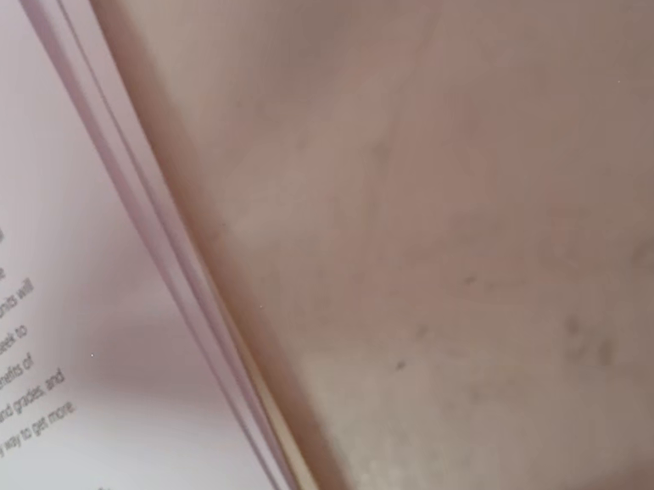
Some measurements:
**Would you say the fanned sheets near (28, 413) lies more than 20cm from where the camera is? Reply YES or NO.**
NO.

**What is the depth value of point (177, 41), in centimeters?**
Around 10.4cm.

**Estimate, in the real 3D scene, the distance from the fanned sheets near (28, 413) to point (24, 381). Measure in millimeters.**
Roughly 7mm.

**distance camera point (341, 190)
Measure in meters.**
About 0.100m from the camera.

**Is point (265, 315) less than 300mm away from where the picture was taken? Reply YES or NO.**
YES.

